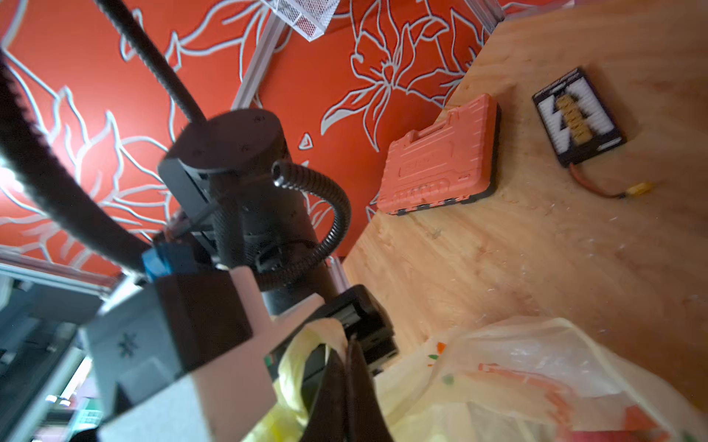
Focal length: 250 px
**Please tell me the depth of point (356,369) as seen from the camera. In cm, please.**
about 7.7 cm

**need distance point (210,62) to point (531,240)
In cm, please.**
about 65.9 cm

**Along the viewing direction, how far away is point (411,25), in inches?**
about 23.3 in

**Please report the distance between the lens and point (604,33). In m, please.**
about 0.384 m

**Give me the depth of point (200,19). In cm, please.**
about 48.1 cm

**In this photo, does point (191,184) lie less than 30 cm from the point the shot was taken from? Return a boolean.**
true

